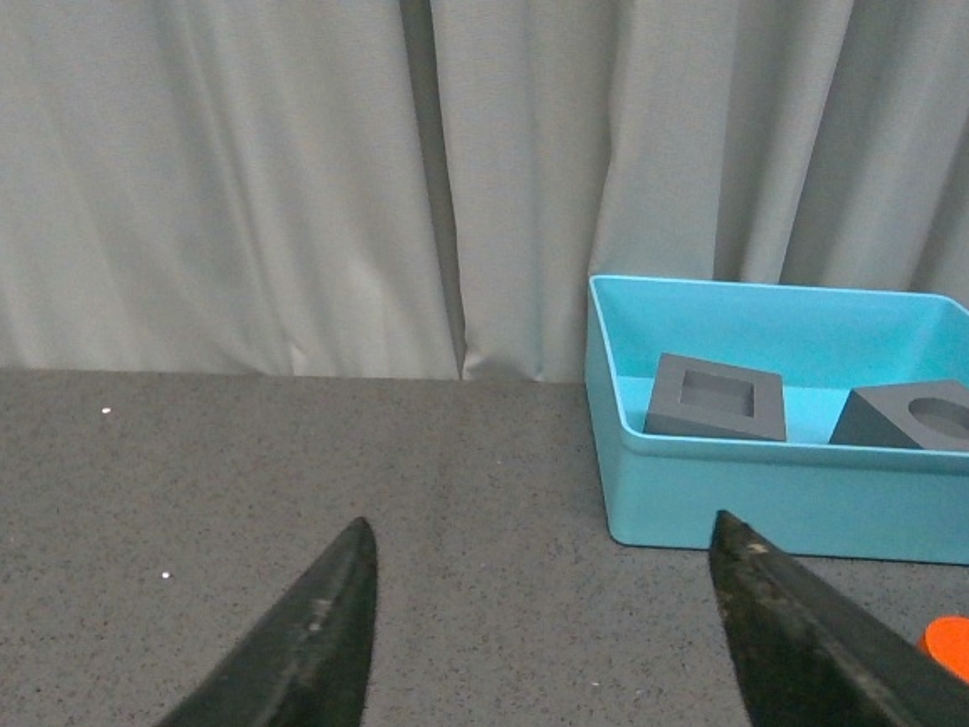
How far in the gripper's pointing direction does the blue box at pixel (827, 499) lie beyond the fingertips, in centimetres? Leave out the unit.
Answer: 25.9
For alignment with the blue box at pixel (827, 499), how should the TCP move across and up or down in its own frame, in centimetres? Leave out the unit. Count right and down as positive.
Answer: [21.8, 19.2]
